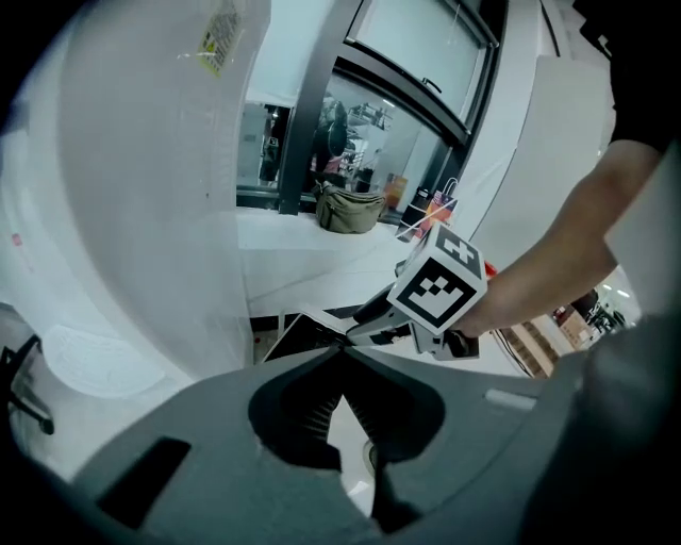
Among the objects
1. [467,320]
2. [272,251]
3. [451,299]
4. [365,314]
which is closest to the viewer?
[451,299]

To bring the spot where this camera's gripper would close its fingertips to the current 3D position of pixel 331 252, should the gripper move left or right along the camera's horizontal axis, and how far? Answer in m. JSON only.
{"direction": "left", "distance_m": 0.038}

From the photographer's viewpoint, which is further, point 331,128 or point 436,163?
point 436,163

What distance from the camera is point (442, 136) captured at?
73.1 cm

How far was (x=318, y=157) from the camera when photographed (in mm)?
725

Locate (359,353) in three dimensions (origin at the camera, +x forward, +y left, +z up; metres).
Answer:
(0.094, -0.011, -0.053)

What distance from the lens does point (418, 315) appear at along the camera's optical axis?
0.454 ft

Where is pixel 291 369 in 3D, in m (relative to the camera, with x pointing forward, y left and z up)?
(0.074, 0.026, -0.052)

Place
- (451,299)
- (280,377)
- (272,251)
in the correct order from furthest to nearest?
(272,251) > (451,299) > (280,377)

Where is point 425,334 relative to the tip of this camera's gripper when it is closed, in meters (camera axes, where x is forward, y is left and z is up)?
(0.039, -0.079, -0.014)

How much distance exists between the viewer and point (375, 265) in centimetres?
60.4

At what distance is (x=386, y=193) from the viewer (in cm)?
103.3

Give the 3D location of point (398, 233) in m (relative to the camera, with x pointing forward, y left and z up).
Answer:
(0.736, -0.274, 0.175)

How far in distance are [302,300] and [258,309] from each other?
0.535 feet

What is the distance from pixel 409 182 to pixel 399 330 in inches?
45.48

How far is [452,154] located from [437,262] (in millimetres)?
1161

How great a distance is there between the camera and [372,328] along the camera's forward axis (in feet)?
0.673

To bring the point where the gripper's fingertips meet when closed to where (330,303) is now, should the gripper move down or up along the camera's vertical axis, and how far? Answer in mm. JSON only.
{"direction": "down", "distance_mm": 87}

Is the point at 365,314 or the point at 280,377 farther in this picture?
the point at 365,314

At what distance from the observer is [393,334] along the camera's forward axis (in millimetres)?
196

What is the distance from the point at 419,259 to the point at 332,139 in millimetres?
873

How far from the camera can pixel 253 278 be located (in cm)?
43.9

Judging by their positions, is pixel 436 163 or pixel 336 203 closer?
pixel 336 203

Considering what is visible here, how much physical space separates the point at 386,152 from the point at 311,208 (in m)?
0.643

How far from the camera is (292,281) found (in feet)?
1.654

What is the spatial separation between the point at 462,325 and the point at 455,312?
0.147 feet

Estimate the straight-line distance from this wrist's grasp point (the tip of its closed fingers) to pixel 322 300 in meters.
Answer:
0.521
